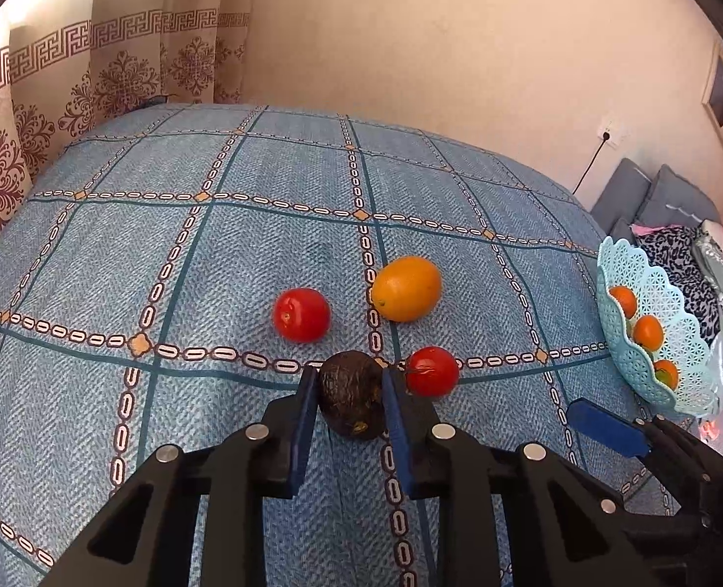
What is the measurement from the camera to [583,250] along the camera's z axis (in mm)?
303

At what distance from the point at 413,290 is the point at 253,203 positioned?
0.445 feet

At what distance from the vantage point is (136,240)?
0.533 feet

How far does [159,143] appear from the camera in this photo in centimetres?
23.8

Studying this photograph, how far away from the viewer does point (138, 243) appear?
161 mm

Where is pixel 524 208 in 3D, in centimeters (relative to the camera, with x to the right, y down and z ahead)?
(20.4, -10.6, 32.9)

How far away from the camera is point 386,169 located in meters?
0.29

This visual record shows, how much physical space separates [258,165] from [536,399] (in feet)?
0.94

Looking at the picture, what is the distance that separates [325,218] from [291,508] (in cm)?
19.1

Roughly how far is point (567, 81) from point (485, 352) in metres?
1.30

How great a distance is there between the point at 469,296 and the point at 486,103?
106.2 cm

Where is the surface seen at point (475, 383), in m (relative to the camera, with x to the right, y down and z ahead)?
(0.068, 0.053, 0.165)

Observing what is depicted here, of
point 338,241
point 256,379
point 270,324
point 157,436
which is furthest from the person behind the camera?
point 338,241

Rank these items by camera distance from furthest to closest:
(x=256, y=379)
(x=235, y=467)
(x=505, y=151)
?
(x=505, y=151) → (x=256, y=379) → (x=235, y=467)

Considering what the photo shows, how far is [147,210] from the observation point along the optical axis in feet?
0.59

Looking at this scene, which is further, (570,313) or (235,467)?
(570,313)

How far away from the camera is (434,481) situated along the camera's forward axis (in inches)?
2.52

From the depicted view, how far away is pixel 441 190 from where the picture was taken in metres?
0.30

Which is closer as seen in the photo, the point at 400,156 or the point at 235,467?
the point at 235,467

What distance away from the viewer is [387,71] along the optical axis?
821 millimetres

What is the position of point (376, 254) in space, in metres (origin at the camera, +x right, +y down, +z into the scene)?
(0.011, -0.027, 0.211)

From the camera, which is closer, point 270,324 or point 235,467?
point 235,467

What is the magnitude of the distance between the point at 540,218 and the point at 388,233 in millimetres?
230
